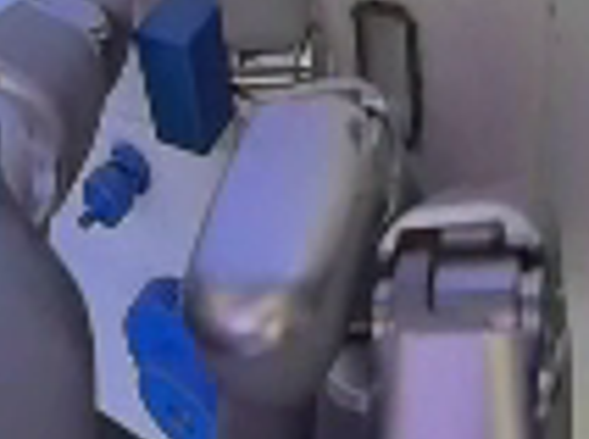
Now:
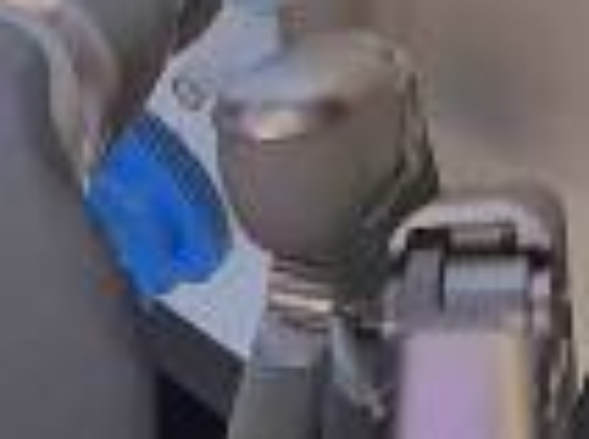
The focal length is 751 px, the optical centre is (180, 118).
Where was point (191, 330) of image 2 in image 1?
out of view
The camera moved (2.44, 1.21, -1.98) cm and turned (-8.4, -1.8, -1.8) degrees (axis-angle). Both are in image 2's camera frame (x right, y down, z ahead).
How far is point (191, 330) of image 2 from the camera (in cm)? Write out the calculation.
Same point in image 1: out of view, so can't triangulate
Estimated depth ≈ 32.0 cm
